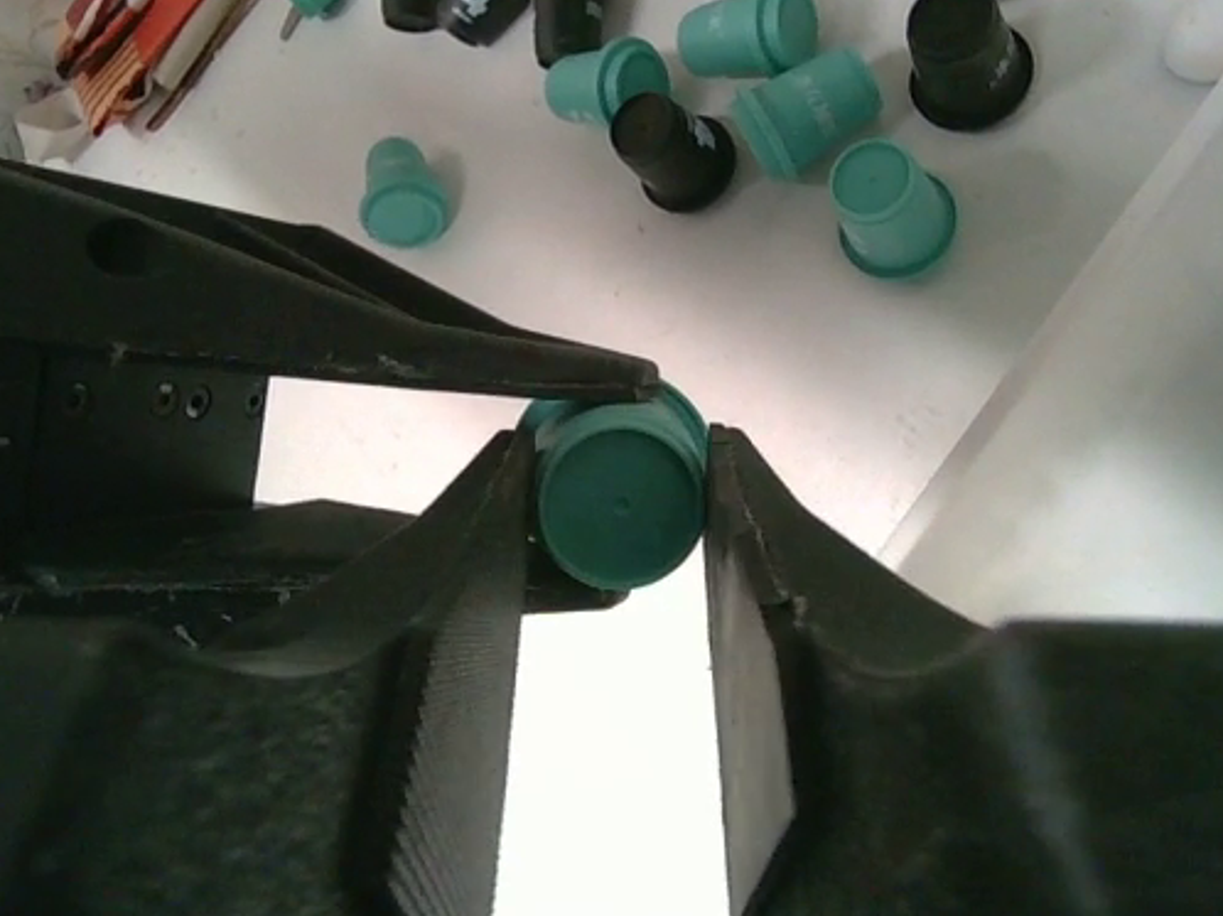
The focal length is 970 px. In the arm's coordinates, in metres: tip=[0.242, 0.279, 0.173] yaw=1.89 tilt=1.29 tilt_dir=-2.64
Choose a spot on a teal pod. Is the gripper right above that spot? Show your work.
Teal pod: at (622, 470)
Where the gripper would land: (584, 458)
Error right in the picture ≈ 0.008 m
Error up in the picture ≈ -0.004 m
Picture right, in the arm's axes = (cos(yaw), sin(yaw)) = (cos(1.89), sin(1.89)) = (-0.314, 0.949)
Picture up, in the arm's axes = (-sin(yaw), cos(yaw)) = (-0.949, -0.314)
Move = error right * picture right + error up * picture up = 0.008 * (-0.314, 0.949) + (-0.004) * (-0.949, -0.314) = (0.001, 0.009) m
New position = tip + move = (0.242, 0.279) + (0.001, 0.009) = (0.243, 0.288) m
Length of the move = sqrt(0.001^2 + 0.009^2) = 0.009 m
Lined up (within 0.02 m)? 0.009 < 0.02, so yes
